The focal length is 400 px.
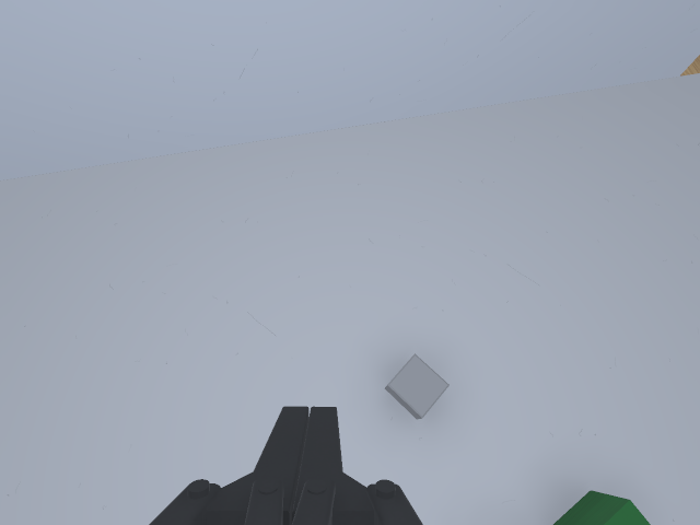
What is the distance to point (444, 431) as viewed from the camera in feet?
0.903

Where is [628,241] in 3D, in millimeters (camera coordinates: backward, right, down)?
(-333, 233, -18)

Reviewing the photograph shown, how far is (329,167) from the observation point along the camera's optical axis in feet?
1.187

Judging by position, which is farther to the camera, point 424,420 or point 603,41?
point 603,41

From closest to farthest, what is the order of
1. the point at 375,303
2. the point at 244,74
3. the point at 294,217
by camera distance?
the point at 375,303, the point at 294,217, the point at 244,74

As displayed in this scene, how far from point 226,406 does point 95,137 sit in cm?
44.3

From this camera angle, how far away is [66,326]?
0.304 metres

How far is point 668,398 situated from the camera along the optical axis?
28.4 centimetres

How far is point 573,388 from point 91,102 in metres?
0.585

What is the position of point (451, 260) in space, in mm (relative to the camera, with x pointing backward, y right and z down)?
(-326, 83, -1)

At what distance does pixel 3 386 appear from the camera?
28.7cm

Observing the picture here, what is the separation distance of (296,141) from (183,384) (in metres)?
0.230

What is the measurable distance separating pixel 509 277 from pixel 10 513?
383 millimetres

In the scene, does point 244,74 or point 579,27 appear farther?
point 579,27

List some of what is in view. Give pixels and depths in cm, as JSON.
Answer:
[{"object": "block", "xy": [417, 387], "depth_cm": 26.2}]

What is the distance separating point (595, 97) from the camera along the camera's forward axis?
395 millimetres

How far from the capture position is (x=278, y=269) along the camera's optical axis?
0.323m

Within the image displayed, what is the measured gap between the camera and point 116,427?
0.906 feet
